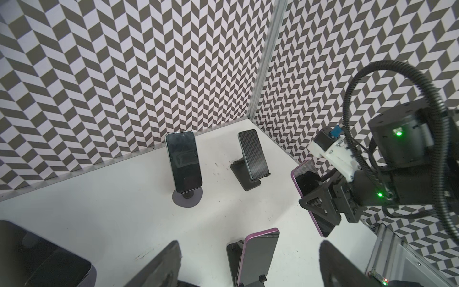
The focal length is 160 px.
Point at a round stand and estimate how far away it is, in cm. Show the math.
Position in the image: (180, 200)
Edge pixels: (172, 199), (201, 196)
Apparent size = √((201 - 172)² + (199 - 196)²) = 29 px
Physical size ≈ 8.2 cm
Depth = focal length × physical size / apparent size = 160 × 8.2 / 29 = 45.2 cm
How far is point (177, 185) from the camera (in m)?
0.409
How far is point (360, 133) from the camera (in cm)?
58.1
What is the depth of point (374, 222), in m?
0.623
